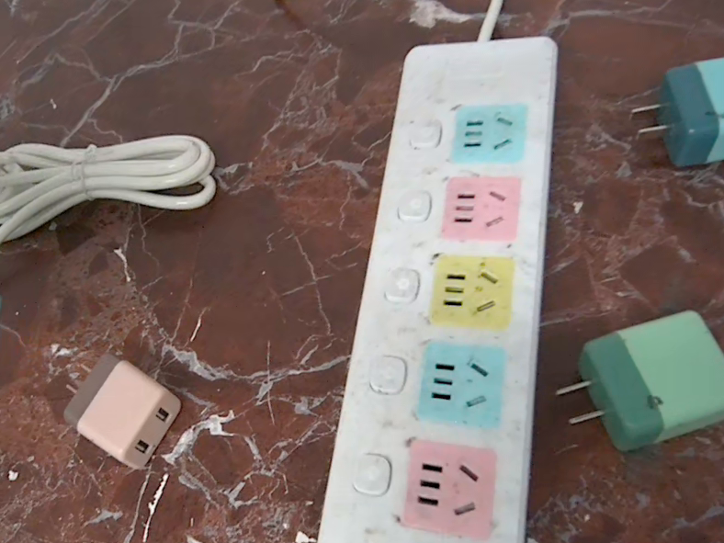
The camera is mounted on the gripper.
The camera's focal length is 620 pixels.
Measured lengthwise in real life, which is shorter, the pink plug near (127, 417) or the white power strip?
pink plug
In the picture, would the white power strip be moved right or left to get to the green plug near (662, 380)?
right
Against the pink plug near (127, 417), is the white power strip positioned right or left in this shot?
right
